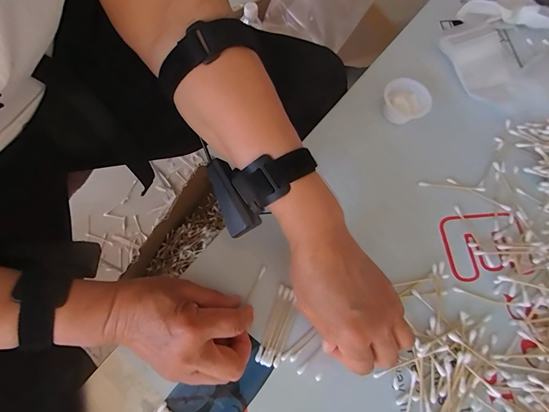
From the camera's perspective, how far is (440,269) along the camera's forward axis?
1.121ft

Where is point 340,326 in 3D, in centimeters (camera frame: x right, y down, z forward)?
(4.9, 9.1, 25.0)

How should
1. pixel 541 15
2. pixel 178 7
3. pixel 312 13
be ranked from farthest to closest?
pixel 312 13, pixel 541 15, pixel 178 7

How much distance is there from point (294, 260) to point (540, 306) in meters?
0.27

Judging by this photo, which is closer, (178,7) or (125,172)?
(178,7)

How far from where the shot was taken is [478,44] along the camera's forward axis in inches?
17.21

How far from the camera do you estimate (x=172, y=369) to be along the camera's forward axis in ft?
0.82

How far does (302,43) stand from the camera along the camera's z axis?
39.9cm

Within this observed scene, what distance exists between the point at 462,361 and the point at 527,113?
12.09 inches

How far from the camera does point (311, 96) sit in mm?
412

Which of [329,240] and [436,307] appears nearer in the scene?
[329,240]

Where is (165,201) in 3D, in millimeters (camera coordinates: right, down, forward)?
(-278, -12, 804)

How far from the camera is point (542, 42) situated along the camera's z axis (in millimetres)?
472

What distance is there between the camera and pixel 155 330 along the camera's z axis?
0.24 metres

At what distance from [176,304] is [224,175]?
11.5 centimetres

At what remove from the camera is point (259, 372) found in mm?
301

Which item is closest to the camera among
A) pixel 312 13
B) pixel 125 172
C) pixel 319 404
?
pixel 319 404

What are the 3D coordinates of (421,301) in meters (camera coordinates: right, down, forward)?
(0.145, 0.095, 0.336)

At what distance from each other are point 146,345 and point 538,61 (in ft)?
1.85

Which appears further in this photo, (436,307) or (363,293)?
(436,307)

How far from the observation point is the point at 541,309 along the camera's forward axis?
13.52 inches

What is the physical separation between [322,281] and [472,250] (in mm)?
201

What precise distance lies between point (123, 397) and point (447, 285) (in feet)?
1.07
